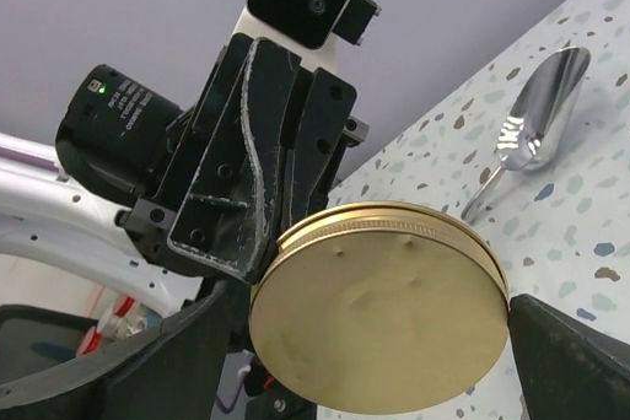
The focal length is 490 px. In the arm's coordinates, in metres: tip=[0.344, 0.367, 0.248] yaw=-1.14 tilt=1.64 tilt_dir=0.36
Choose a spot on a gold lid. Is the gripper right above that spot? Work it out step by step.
Gold lid: at (380, 310)
Spot straight below the gripper: (367, 305)
Gap right in the picture ~ 0.006 m
Gap up in the picture ~ -0.005 m
Picture right, in the arm's axes = (cos(yaw), sin(yaw)) = (cos(-1.14), sin(-1.14)) = (0.418, -0.909)
Picture up, in the arm's axes = (-sin(yaw), cos(yaw)) = (0.909, 0.418)
Move = gap right * picture right + gap up * picture up = 0.006 * (0.418, -0.909) + (-0.005) * (0.909, 0.418) = (-0.002, -0.008) m
Target = tip + move = (0.344, 0.367) + (-0.002, -0.008) = (0.342, 0.359) m
Distance to move = sqrt((-0.002)**2 + (-0.008)**2) = 0.008 m
Lined up (within 0.02 m)? 0.008 < 0.02, so yes
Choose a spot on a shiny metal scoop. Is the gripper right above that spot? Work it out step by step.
Shiny metal scoop: at (529, 135)
Spot straight below the gripper: (367, 305)
Gap right in the picture ~ 0.026 m
Gap up in the picture ~ 0.281 m
Picture right, in the arm's axes = (cos(yaw), sin(yaw)) = (cos(-1.14), sin(-1.14)) = (0.418, -0.909)
Picture up, in the arm's axes = (-sin(yaw), cos(yaw)) = (0.909, 0.418)
Move = gap right * picture right + gap up * picture up = 0.026 * (0.418, -0.909) + 0.281 * (0.909, 0.418) = (0.266, 0.094) m
Target = tip + move = (0.344, 0.367) + (0.266, 0.094) = (0.610, 0.461) m
Distance to move = sqrt(0.266**2 + 0.094**2) = 0.282 m
Lined up (within 0.02 m)? 0.282 >= 0.02, so no
